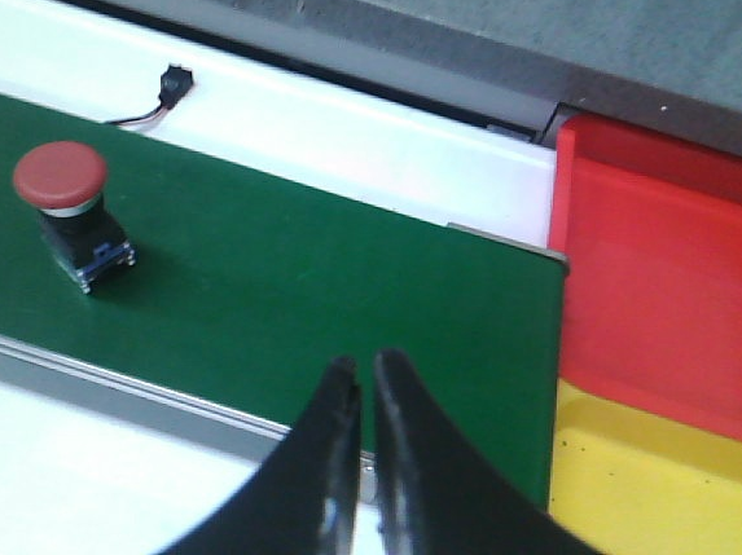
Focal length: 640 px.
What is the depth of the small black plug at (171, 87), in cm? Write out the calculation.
Physical span: about 3.6 cm
Edges: (161, 101), (187, 68)
Span in the image = sqrt((187 - 161)^2 + (101 - 68)^2) = 42 px
Depth = focal length * physical span / span in the image = 640 * 3.6 / 42 = 54.9 cm
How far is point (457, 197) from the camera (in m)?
0.50
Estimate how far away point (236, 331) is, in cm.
33.0
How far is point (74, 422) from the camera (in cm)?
35.9
